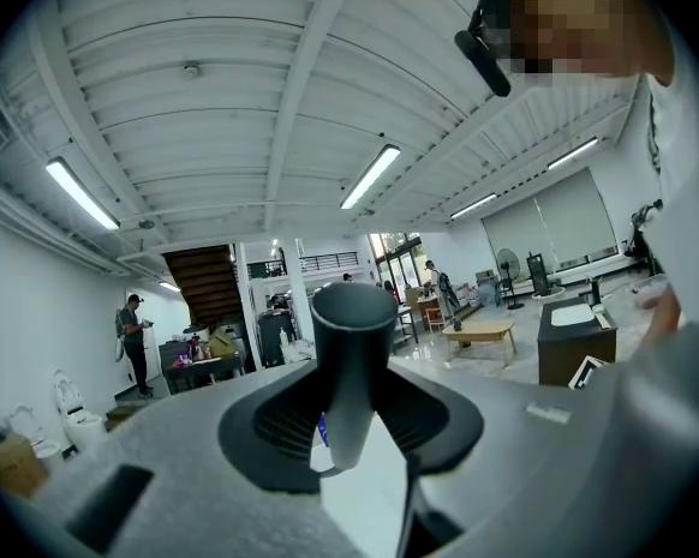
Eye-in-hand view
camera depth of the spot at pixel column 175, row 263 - 8.6 feet
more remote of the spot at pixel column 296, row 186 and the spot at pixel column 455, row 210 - the spot at pixel column 455, row 210
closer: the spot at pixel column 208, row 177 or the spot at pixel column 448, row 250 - the spot at pixel column 208, row 177
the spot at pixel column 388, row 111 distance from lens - 4.4 feet
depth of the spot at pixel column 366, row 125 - 4.9 feet
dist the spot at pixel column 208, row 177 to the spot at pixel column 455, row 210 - 17.6 feet
